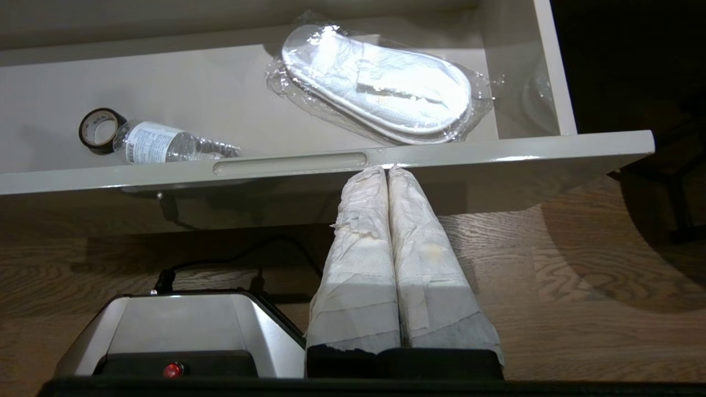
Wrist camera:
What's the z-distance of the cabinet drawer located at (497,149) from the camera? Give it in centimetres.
Close to 27.6 centimetres.
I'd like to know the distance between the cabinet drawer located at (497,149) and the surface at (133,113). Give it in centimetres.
Estimated: 51.8 centimetres.
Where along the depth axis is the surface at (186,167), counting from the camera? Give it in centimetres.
Roughly 28.5 centimetres.
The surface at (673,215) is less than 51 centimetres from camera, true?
no
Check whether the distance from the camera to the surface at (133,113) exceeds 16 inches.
yes
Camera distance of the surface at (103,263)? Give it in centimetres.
The surface at (103,263) sits about 87.0 centimetres away.
